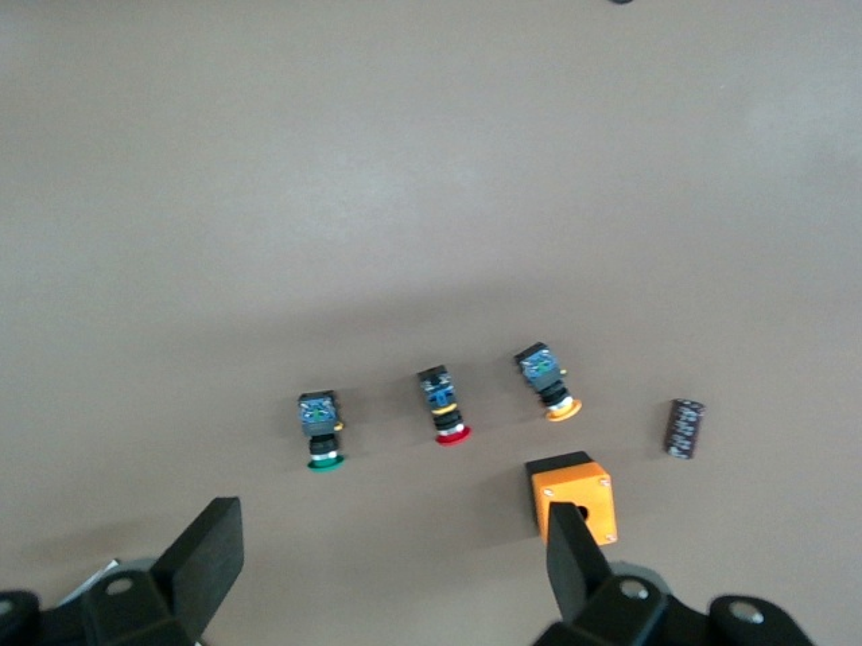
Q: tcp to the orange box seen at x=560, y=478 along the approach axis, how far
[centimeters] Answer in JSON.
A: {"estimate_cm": 36.2}
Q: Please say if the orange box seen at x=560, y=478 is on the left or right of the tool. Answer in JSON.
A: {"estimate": "right"}
